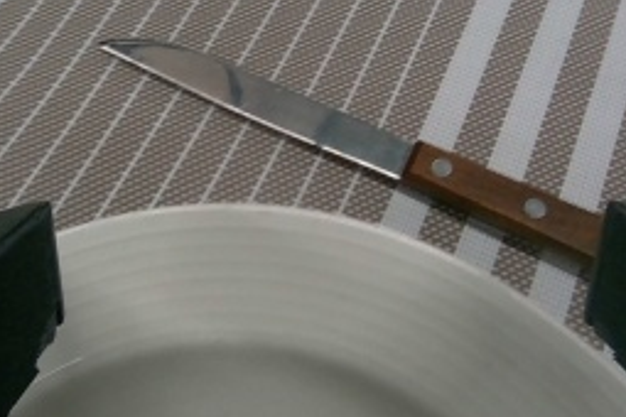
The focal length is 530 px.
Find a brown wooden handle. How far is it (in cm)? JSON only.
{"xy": [511, 204], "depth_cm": 14.8}
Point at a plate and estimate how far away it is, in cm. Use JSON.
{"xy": [285, 347], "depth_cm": 11.7}
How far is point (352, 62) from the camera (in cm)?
17.8
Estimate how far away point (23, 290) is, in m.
0.077
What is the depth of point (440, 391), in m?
0.112
